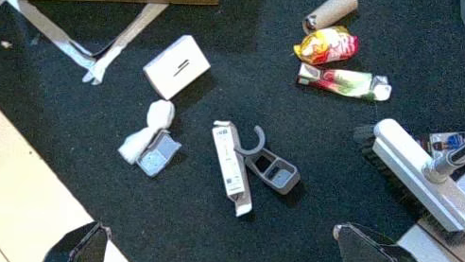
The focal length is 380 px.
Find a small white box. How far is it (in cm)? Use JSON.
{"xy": [181, 63], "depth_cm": 68.2}
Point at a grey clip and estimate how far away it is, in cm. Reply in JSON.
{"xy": [278, 173], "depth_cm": 65.0}
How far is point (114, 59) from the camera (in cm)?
77.1
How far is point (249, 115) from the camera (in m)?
0.696
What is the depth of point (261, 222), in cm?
66.3
